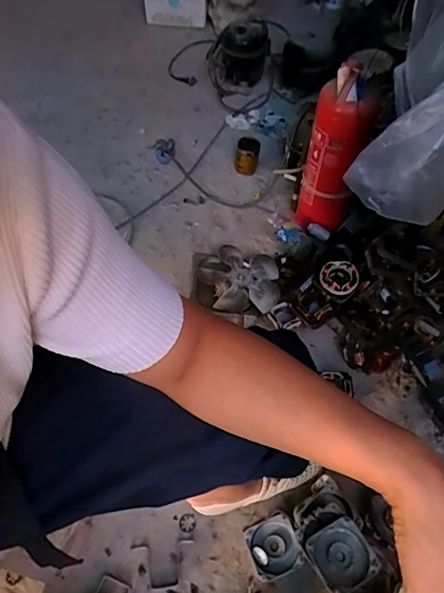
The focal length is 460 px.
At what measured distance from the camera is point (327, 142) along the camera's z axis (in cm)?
94.3

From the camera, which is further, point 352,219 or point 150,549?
point 352,219

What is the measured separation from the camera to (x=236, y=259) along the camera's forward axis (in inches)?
40.56

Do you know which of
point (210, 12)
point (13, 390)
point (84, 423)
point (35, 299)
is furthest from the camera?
point (210, 12)

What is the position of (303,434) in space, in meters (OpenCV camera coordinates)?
(0.062, 0.104, 0.344)

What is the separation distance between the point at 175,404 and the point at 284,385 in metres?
0.108

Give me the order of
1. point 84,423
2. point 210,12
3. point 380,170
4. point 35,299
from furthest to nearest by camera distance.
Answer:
1. point 210,12
2. point 380,170
3. point 84,423
4. point 35,299

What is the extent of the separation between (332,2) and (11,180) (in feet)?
6.190

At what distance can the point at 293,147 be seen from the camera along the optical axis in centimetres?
121.9

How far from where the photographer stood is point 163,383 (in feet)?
1.275

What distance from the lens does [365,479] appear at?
0.329 meters

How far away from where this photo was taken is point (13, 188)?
209 millimetres

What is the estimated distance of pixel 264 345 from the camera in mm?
380

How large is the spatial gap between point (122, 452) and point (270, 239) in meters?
0.804

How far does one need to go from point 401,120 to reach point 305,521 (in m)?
0.576

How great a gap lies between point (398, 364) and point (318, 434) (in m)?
0.677

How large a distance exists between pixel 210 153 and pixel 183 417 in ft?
3.638

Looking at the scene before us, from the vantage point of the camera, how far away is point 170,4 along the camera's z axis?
63.78 inches

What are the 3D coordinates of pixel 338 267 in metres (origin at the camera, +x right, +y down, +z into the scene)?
(0.243, -0.059, 0.951)

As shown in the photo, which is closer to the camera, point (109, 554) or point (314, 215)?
point (109, 554)

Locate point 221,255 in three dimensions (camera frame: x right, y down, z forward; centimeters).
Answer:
(-0.2, -9.4, 104.1)

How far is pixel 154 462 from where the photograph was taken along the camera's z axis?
17.20 inches

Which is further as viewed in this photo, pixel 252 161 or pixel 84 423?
pixel 252 161
